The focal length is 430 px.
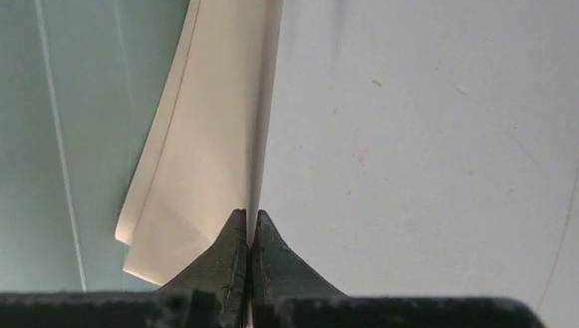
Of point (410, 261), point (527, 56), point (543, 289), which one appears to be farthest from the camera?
point (410, 261)

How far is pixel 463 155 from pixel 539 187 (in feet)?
0.148

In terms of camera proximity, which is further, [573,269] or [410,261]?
[410,261]

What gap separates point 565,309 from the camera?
271mm

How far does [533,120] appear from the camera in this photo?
257mm

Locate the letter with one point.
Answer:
[208,160]

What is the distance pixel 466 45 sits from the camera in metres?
0.267

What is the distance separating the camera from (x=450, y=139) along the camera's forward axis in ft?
0.931

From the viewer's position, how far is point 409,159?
0.302 metres

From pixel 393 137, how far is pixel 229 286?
240mm

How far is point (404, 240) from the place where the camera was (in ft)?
1.041

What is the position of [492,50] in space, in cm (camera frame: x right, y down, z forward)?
(11.7, -6.6, 26.0)

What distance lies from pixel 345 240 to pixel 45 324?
0.323 meters

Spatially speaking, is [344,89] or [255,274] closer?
[255,274]

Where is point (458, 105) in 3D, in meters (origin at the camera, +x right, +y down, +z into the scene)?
(0.104, -0.036, 0.277)

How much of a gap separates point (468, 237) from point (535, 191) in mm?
50

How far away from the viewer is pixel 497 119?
267mm

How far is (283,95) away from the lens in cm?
34.5
